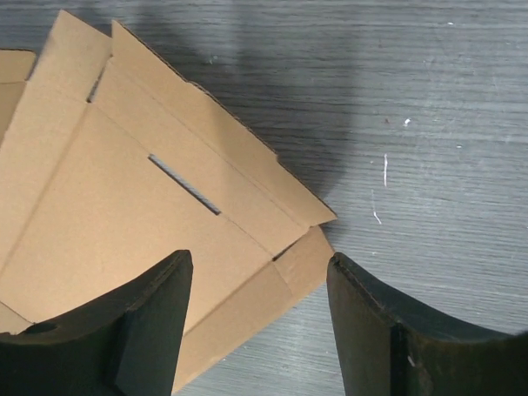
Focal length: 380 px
| distance, fingertips to the cardboard at x=131, y=173 (m) | 0.106 |
